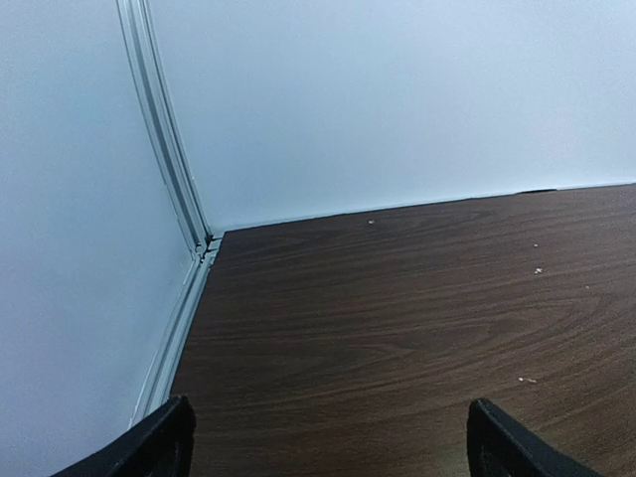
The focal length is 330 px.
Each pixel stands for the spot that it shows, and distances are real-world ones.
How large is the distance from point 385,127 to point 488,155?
0.160 m

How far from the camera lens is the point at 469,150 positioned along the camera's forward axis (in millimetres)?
430

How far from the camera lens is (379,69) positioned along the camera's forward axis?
373 mm

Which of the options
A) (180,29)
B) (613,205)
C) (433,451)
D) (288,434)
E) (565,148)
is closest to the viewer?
(433,451)

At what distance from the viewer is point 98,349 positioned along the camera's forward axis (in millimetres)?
223

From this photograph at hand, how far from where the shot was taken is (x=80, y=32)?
0.218 m

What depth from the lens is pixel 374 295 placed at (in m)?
0.307

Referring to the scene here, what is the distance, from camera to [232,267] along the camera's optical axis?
381 mm

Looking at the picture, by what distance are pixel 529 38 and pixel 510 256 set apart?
311 mm

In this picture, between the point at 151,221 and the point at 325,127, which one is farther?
the point at 325,127

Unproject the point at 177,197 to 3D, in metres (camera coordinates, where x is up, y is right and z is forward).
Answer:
(0.069, -0.201, 0.418)

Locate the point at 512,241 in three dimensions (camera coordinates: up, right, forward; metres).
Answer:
(0.008, 0.213, 0.343)

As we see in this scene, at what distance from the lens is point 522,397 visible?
19.2 cm

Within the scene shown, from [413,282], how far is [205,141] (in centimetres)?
32.0

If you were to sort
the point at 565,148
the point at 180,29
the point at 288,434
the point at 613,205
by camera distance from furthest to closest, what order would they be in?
the point at 565,148 → the point at 613,205 → the point at 180,29 → the point at 288,434

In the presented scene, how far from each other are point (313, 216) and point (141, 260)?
23.3 cm

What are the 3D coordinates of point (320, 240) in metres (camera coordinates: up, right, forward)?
(0.009, -0.007, 0.401)

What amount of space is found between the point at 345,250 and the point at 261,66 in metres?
0.249

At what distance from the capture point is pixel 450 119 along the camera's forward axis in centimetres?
40.7

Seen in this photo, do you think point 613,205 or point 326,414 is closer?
point 326,414

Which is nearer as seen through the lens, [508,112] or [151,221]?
[151,221]

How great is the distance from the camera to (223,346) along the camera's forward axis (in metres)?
0.279

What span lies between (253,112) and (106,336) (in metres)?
0.311
